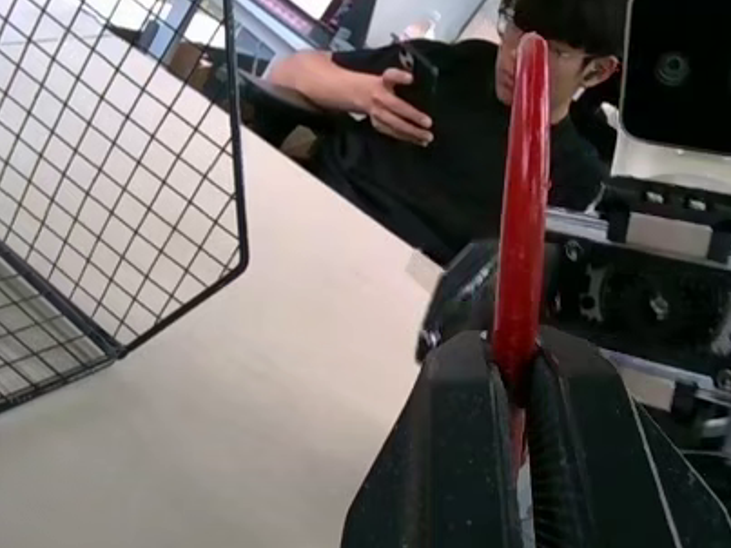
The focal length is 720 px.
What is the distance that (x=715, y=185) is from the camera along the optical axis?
17.1 centimetres

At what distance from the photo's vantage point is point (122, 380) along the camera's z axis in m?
0.297

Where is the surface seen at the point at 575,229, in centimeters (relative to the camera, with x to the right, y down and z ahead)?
(5.1, -1.1, 17.1)

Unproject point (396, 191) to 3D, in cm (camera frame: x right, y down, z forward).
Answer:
(5.0, -12.6, 110.9)

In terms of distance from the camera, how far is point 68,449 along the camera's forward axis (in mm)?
252

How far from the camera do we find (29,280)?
0.315 metres

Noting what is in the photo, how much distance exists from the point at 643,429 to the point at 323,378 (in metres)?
0.314

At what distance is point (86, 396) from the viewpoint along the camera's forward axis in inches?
10.97

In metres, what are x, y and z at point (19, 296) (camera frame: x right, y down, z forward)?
(-0.138, 0.009, 0.304)

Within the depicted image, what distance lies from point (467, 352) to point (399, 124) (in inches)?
39.00

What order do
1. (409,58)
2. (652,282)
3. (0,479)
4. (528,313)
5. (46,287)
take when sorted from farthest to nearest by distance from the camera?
(409,58), (46,287), (0,479), (652,282), (528,313)

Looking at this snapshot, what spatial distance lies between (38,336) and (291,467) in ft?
0.366

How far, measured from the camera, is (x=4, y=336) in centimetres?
28.0

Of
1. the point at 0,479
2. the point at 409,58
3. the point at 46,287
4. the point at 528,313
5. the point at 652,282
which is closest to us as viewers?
the point at 528,313

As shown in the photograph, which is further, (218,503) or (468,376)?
(218,503)

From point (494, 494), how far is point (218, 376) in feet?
0.915

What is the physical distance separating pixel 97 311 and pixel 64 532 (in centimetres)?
11.8

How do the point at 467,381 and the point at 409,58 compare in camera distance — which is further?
the point at 409,58

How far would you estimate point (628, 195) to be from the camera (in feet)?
0.539

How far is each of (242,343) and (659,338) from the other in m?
0.237

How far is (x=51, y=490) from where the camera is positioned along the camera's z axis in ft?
0.770

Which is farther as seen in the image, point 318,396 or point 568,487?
point 318,396

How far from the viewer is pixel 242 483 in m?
0.283
